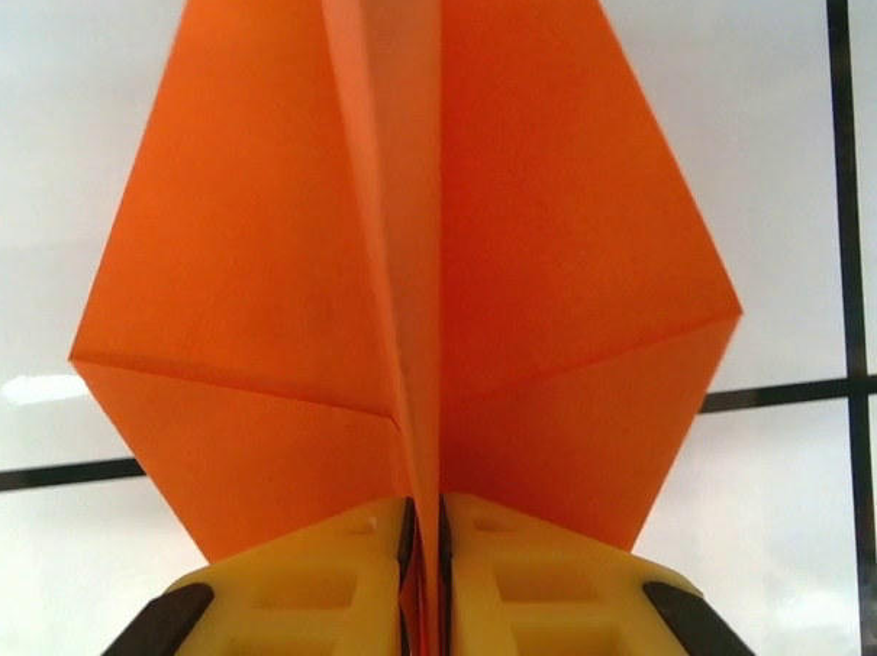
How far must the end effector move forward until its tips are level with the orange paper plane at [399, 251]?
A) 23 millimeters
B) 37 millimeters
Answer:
A)
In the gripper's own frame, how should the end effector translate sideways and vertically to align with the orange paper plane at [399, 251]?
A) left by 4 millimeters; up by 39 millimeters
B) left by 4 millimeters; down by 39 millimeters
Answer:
A)
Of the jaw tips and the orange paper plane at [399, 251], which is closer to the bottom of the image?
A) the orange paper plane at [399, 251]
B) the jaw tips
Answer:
B)
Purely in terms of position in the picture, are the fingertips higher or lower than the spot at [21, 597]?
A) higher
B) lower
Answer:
A)
